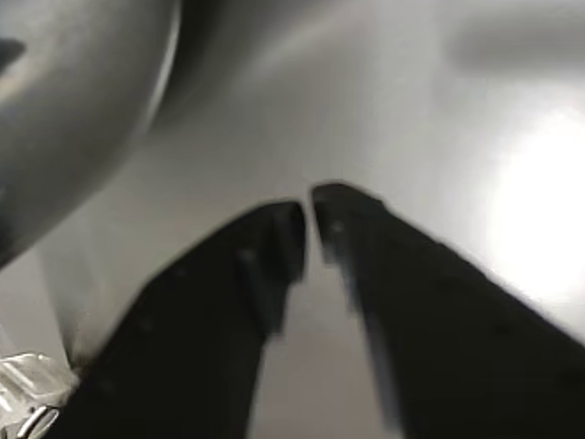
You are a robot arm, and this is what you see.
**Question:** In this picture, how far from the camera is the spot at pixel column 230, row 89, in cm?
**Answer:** about 17.5 cm

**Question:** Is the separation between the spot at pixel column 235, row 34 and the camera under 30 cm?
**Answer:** yes

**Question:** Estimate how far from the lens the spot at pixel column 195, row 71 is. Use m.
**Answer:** about 0.179 m

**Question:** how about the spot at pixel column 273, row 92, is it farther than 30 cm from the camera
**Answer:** no

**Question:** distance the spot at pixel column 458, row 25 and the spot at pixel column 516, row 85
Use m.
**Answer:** about 0.015 m

